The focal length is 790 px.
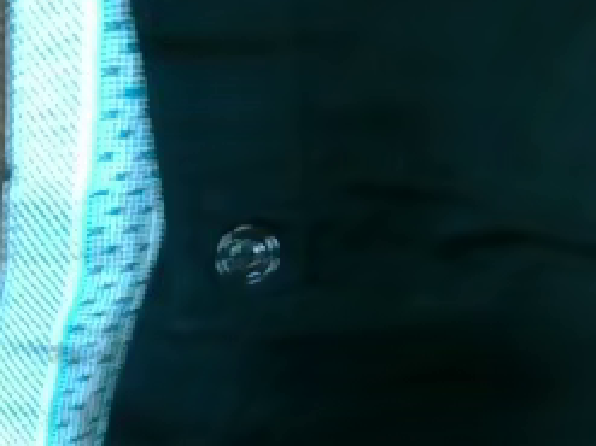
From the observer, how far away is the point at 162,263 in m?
0.205

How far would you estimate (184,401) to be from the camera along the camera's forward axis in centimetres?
22.5

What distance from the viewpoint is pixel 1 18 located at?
6.57 inches

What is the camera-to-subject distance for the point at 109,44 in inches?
7.00

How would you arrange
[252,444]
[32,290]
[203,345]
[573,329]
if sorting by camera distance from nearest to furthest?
[32,290] → [203,345] → [252,444] → [573,329]

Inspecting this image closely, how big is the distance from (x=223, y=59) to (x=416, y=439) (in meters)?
0.147

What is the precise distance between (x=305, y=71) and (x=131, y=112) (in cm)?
4.4

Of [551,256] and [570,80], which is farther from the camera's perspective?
[551,256]

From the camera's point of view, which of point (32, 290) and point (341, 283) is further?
point (341, 283)

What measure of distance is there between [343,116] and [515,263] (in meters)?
0.079

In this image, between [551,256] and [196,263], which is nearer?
[196,263]

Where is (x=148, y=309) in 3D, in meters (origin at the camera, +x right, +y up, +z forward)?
(-0.041, -0.023, 0.208)

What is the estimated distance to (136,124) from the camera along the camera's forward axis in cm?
18.8

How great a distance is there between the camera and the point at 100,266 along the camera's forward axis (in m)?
0.198

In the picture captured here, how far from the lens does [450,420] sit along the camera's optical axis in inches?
10.57

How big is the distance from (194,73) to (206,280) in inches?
2.23

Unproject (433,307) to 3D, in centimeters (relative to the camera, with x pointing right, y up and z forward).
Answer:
(4.0, -2.6, 24.5)

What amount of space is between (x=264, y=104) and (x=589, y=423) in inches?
7.05

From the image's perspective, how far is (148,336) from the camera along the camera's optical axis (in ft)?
0.695

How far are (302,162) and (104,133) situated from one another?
5.3cm

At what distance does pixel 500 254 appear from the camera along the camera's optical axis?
0.247 m

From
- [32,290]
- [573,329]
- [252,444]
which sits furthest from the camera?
[573,329]

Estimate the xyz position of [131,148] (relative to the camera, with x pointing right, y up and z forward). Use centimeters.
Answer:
(-4.1, 1.8, 18.9)
